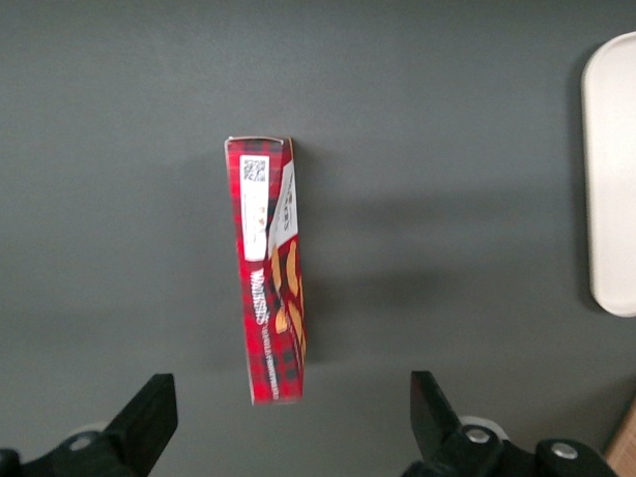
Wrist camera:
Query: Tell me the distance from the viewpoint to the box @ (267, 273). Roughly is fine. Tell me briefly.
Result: Measured from the camera, the box @ (267, 273) is 30 cm away.
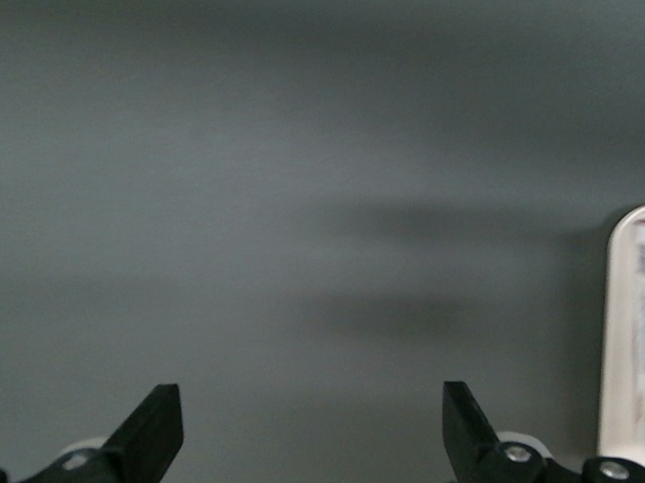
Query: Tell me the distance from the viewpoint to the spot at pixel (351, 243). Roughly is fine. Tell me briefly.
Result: Measured from the camera, the spot at pixel (351, 243) is 39 cm away.
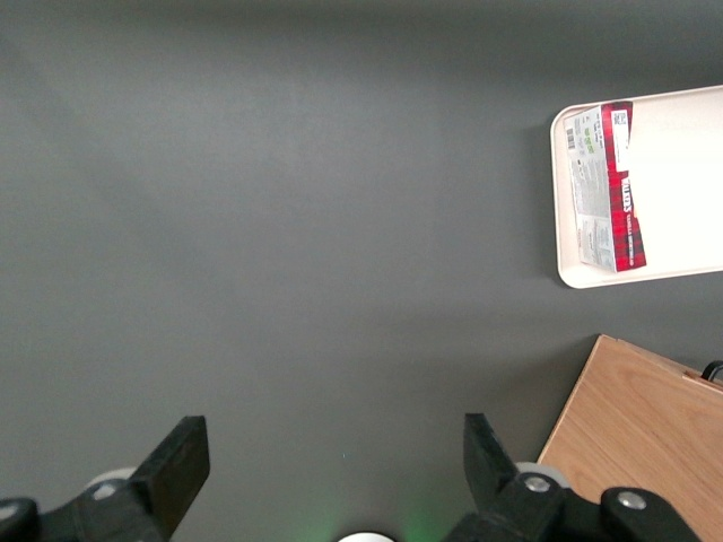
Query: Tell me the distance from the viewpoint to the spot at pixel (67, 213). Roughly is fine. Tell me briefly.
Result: Measured from the camera, the spot at pixel (67, 213) is 66 cm away.
